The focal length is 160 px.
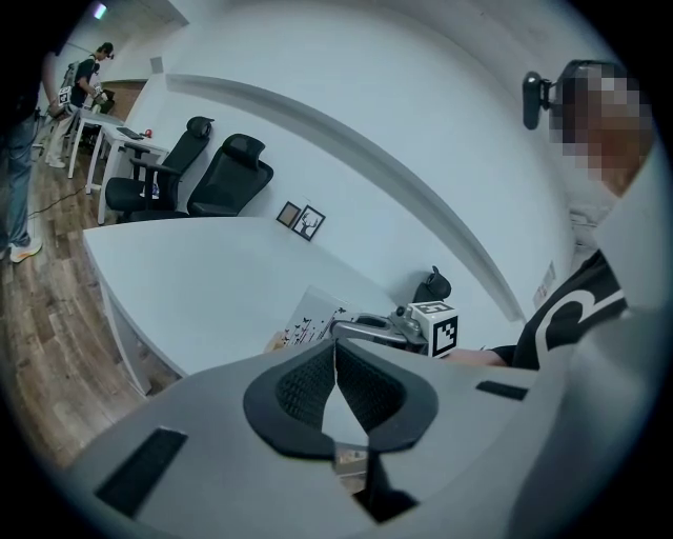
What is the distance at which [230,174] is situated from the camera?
2.757ft

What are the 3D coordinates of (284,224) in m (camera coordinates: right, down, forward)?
(-0.337, -0.276, 1.016)

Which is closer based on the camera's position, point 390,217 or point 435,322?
point 435,322

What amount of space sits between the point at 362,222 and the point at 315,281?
621mm

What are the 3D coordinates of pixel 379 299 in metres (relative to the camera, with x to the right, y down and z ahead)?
(0.247, 0.188, 0.860)

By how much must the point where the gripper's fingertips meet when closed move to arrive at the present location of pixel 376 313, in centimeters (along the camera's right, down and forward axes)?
(17.7, 15.4, 55.8)

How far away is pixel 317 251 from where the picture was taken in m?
0.943

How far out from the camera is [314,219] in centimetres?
101.8

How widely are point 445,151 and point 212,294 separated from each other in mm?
1277

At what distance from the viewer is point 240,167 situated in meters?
0.836

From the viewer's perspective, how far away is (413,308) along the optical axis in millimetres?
235

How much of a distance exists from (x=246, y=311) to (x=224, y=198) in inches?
37.36

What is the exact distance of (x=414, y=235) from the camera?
1.023 m

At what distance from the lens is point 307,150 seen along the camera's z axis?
0.901m

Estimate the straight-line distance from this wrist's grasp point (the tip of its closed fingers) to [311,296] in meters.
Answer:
0.104

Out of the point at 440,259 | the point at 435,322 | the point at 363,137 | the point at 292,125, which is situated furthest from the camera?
the point at 440,259

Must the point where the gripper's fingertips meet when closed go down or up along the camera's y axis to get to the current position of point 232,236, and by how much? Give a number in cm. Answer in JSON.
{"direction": "up", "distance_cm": 15.0}

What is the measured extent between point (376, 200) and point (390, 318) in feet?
2.968

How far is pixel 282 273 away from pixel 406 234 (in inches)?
34.96

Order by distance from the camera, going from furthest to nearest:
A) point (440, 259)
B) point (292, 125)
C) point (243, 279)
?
1. point (440, 259)
2. point (292, 125)
3. point (243, 279)

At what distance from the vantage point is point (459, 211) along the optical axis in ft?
2.702

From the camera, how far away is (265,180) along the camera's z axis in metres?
0.850

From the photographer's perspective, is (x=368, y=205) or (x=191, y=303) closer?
(x=191, y=303)

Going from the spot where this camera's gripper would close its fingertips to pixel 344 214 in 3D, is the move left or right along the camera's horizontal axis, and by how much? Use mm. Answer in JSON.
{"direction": "right", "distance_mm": 54}

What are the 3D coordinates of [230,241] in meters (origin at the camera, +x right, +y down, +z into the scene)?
(-0.314, -0.074, 0.427)

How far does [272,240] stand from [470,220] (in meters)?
1.187

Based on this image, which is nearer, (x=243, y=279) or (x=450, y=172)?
(x=243, y=279)
